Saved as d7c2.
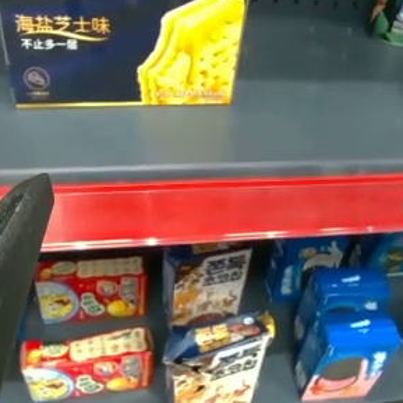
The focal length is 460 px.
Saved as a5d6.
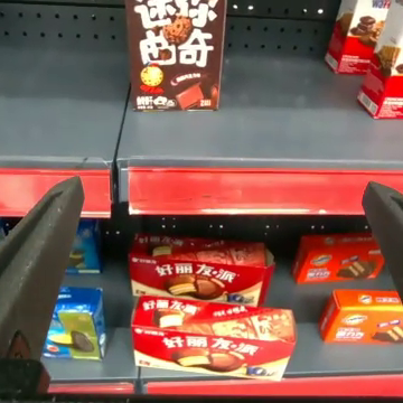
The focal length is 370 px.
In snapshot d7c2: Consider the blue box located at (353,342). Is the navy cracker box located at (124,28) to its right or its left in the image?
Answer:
left
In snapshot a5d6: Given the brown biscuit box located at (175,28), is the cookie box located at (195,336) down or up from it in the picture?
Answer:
down
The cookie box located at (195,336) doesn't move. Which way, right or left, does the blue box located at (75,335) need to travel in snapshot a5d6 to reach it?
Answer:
right
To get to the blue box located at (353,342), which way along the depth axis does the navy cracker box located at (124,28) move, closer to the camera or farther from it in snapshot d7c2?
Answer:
farther
